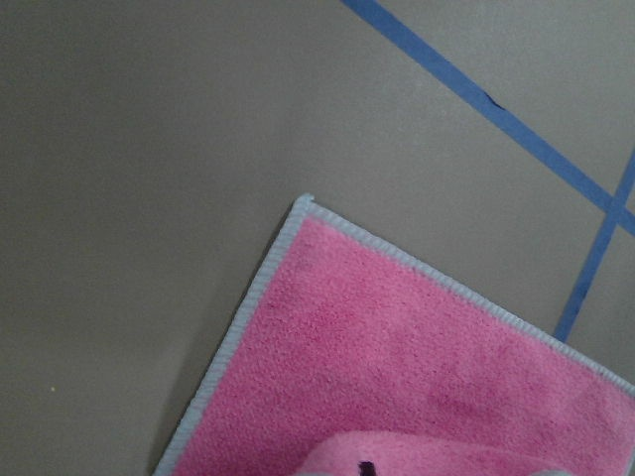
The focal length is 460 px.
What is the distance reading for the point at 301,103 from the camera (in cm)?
19.4

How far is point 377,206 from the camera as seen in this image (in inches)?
8.19

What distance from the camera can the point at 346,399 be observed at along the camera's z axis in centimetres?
20.5

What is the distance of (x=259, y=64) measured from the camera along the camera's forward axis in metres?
0.188

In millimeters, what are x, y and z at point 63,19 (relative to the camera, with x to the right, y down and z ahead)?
(-91, -79, 164)

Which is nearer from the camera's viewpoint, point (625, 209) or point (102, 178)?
point (102, 178)

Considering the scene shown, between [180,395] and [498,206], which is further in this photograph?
[498,206]

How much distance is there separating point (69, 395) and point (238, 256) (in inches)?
3.20

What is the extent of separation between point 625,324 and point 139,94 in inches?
10.95

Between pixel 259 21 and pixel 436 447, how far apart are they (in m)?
0.207

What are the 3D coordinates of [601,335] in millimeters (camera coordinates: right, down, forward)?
(158, 53, 256)

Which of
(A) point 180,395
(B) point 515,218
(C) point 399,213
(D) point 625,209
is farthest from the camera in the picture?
(D) point 625,209

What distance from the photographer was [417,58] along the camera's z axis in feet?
0.689

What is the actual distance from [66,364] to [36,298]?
0.088 feet

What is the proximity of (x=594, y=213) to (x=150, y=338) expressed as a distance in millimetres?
233

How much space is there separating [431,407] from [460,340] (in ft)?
0.114

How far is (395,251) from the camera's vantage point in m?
0.211

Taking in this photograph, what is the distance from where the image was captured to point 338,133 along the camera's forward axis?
7.88 inches

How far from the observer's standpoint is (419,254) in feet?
0.709

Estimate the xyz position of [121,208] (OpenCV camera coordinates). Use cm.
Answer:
(-7.4, -1.2, 17.4)

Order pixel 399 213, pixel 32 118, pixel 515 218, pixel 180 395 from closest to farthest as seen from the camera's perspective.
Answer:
pixel 32 118, pixel 180 395, pixel 399 213, pixel 515 218

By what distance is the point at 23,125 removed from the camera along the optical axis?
16.2cm

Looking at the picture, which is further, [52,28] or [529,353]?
[529,353]
